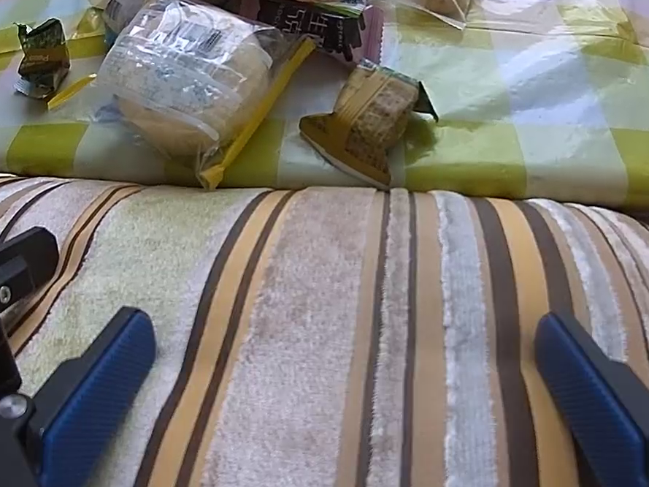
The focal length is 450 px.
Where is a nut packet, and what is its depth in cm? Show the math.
Location: (376, 103)
Edge pixels: (336, 165), (401, 74)
Size in the image = √((401 − 336)² + (165 − 74)²) = 112 px
Physical size ≈ 5.0 cm
Distance from the camera = focal length × physical size ÷ size in the image = 450 × 5.0 ÷ 112 = 20.1 cm
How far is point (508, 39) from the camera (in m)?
0.24
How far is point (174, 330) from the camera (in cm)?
10.9
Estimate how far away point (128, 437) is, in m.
0.08
